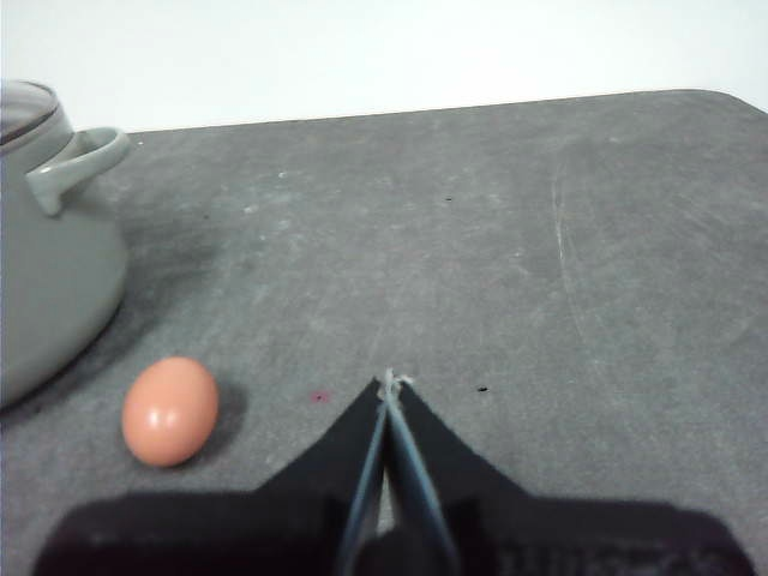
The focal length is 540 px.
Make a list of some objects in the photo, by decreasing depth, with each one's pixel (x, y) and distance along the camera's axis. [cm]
gray pot: [64, 263]; 30.1 cm
brown egg: [169, 412]; 25.1 cm

